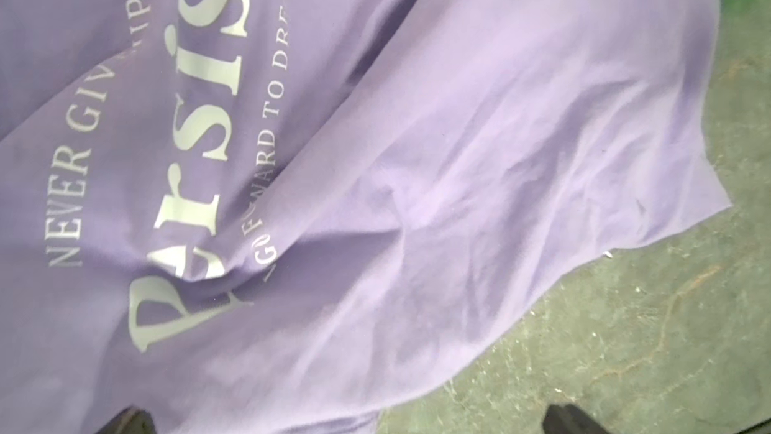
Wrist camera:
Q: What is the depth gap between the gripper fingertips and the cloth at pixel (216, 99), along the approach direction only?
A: Roughly 0.115 m
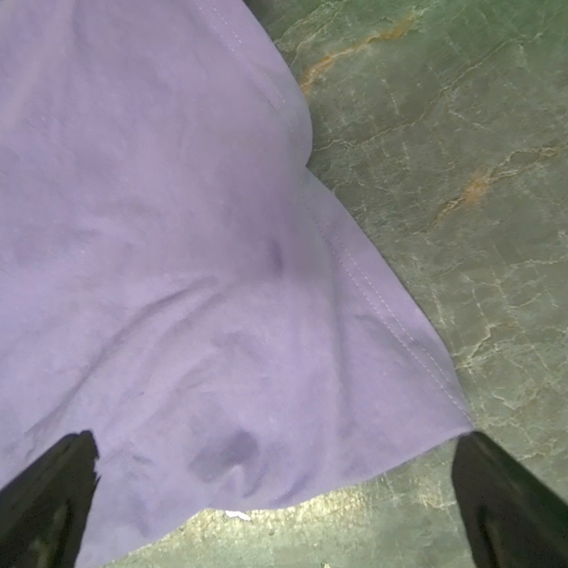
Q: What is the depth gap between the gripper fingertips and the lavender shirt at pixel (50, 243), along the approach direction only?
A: Roughly 0.134 m
